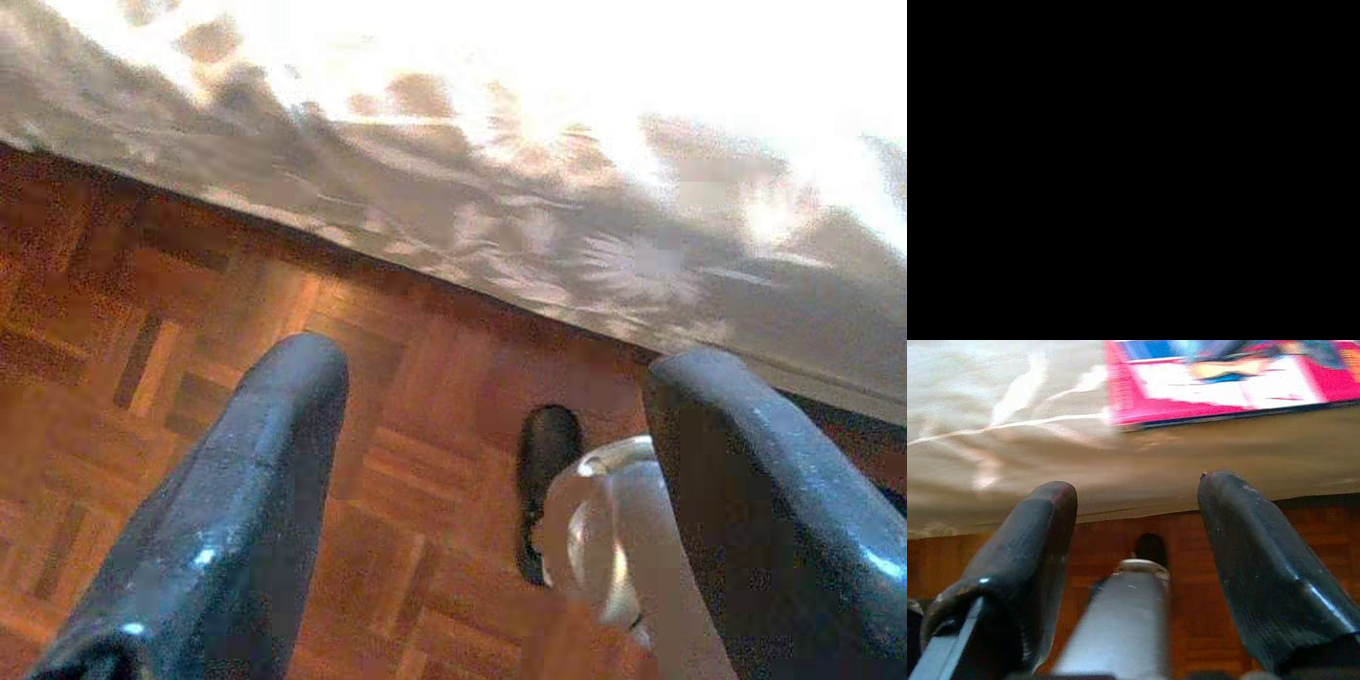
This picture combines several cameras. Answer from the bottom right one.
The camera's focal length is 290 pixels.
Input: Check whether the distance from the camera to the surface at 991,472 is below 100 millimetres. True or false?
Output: False.
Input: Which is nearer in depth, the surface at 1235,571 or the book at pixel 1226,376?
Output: The surface at 1235,571.
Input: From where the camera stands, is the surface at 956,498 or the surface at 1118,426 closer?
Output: The surface at 1118,426.
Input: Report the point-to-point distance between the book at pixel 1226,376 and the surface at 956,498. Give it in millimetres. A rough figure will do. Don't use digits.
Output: Two hundred seventy-two millimetres.
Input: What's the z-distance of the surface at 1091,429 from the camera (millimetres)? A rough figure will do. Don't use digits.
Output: Two hundred thirty-five millimetres.
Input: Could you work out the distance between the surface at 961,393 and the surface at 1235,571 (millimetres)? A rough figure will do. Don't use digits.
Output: Two hundred sixty-four millimetres.
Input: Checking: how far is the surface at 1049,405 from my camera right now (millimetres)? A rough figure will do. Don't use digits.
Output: Two hundred thirty-four millimetres.
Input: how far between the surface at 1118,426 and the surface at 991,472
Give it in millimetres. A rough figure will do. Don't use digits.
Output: One hundred twenty-seven millimetres.
